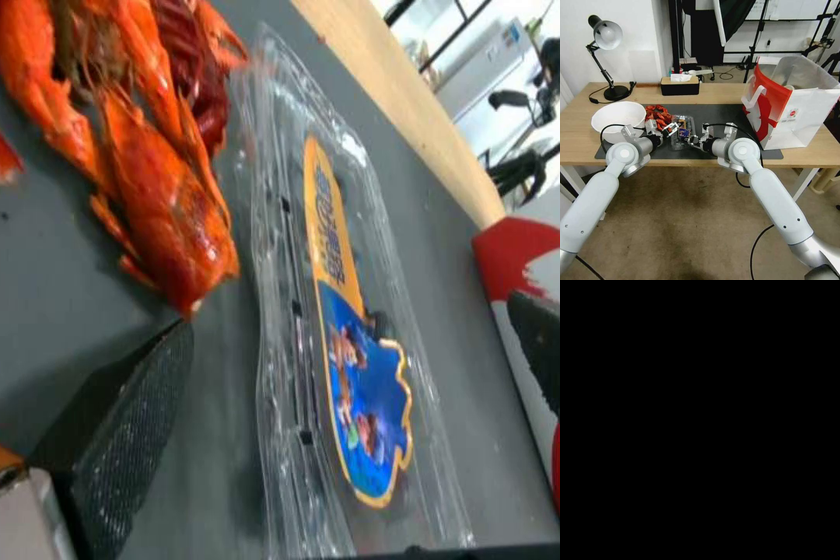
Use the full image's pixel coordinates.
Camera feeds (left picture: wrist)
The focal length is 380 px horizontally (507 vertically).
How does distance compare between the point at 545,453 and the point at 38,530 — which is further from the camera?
the point at 545,453

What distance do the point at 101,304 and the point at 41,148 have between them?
40 mm

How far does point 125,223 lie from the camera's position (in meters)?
0.123

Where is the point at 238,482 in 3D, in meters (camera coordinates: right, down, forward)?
(-0.013, 0.051, 0.129)

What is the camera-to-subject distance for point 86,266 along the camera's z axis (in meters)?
0.119

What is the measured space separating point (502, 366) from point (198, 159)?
14.77 inches

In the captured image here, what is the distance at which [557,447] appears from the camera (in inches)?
13.76

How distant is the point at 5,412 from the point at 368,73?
16.35 inches

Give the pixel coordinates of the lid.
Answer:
(348, 327)

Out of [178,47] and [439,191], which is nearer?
[178,47]

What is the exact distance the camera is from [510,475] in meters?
0.289

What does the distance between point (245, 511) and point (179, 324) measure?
52 mm

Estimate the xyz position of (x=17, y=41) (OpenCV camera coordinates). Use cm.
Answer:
(-7.0, -4.8, 10.8)

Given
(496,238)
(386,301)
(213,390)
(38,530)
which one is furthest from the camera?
(496,238)

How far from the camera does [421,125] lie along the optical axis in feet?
1.687

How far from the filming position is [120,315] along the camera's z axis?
0.399ft

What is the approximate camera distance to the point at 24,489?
6.9 cm

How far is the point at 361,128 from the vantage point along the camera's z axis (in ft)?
1.094
